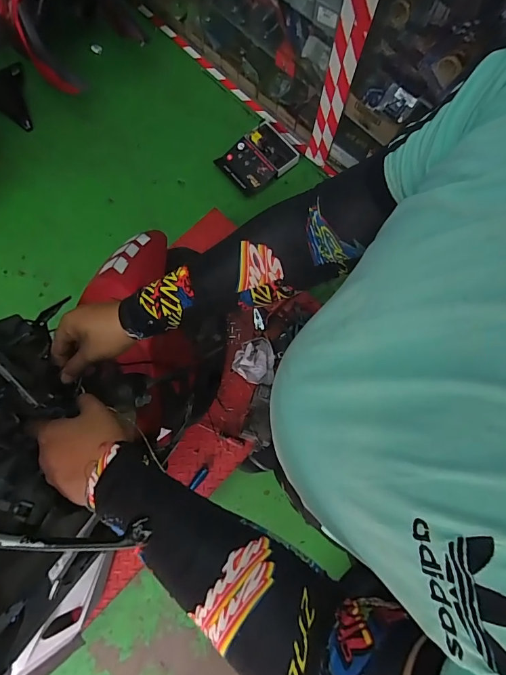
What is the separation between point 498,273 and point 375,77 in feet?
4.327

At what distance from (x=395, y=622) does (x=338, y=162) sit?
1536 millimetres

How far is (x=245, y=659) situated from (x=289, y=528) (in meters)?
1.085

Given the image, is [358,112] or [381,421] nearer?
[381,421]

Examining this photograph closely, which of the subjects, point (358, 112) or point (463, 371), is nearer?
point (463, 371)

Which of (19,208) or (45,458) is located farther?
(19,208)

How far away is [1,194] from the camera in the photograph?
1.522 m

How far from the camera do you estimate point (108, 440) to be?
37.5 centimetres

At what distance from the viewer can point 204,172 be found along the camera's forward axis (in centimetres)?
154.0

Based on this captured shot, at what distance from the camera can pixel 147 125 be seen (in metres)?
1.436

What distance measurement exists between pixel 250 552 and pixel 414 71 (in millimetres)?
1223

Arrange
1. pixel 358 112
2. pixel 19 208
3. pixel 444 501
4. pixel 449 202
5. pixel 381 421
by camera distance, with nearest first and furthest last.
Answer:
pixel 444 501 < pixel 449 202 < pixel 381 421 < pixel 358 112 < pixel 19 208

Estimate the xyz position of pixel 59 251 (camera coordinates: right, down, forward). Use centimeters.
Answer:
(-77.6, -35.0, 151.4)

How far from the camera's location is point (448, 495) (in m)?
0.187

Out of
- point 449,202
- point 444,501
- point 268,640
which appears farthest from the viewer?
point 268,640

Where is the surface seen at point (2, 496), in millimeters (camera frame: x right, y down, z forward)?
(-274, 171, 433)

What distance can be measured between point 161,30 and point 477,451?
2.102 metres

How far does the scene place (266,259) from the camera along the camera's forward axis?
15.79 inches

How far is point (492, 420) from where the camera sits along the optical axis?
0.180 metres

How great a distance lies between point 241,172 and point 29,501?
140.7cm

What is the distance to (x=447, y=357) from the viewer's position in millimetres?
209

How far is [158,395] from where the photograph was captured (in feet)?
3.171

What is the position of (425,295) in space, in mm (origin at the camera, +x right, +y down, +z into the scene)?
(104, -26, 227)
